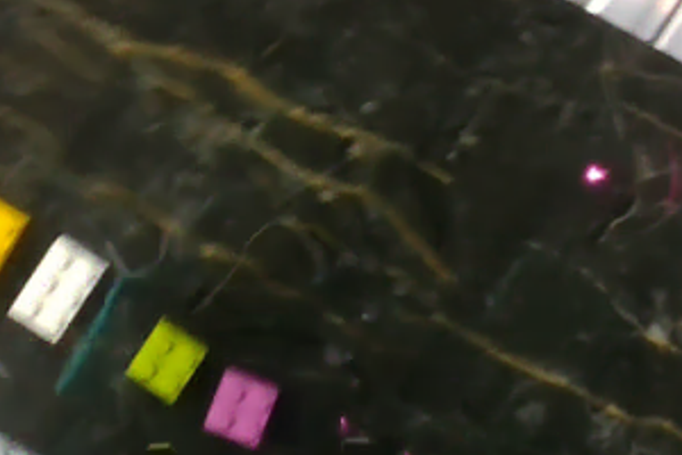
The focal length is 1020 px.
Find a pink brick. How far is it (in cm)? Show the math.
Location: (246, 399)
Edge pixels: (229, 440), (254, 376)
Size in pixels = √((254 − 229)² + (440 − 376)²) = 69 px
Real size ≈ 1.9 cm
Distance from the camera = focal length × real size ÷ size in pixels = 1020 × 1.9 ÷ 69 = 28.1 cm
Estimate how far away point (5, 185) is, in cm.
29.3
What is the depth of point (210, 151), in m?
0.293
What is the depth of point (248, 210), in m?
0.294
